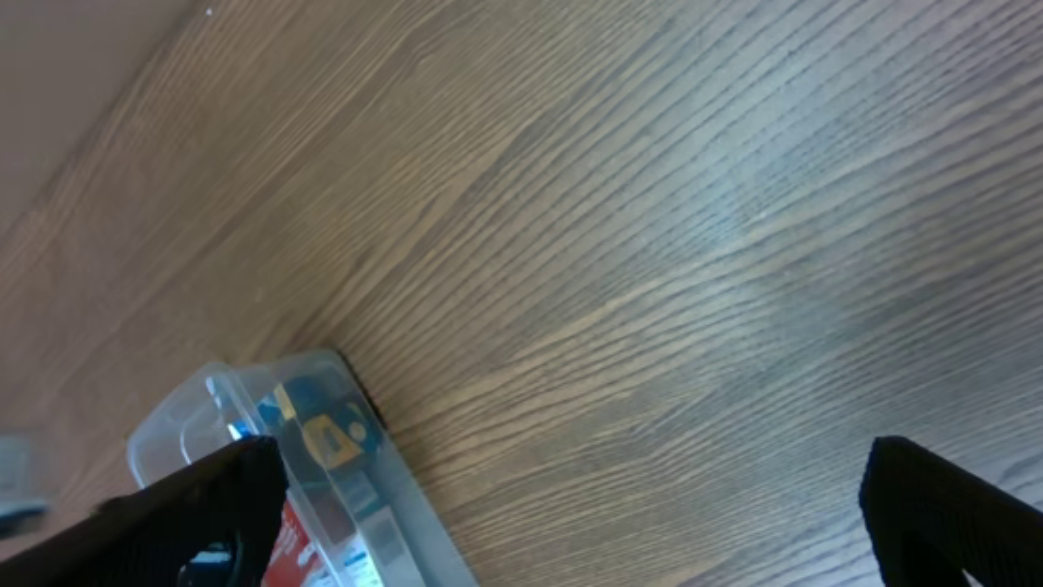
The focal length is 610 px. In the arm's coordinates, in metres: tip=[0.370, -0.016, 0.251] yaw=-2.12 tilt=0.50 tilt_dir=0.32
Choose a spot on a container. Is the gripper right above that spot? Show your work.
Container: at (376, 541)
Going straight down, the gripper lands at: (750, 258)
Offset right in the image ≈ -0.225 m
Offset up in the image ≈ -0.194 m
Image right, in the arm's axes = (cos(yaw), sin(yaw)) = (cos(-2.12), sin(-2.12)) = (-0.522, -0.853)
Image up, in the arm's axes = (-sin(yaw), cos(yaw)) = (0.853, -0.522)
Move = offset right * image right + offset up * image up = -0.225 * (-0.522, -0.853) + (-0.194) * (0.853, -0.522) = (-0.048, 0.293) m
Target = tip + move = (0.370, -0.016) + (-0.048, 0.293) = (0.322, 0.277) m
Length of the move = sqrt((-0.048)^2 + 0.293^2) = 0.297 m
Lined up (within 0.02 m)? 0.297 >= 0.02, so no
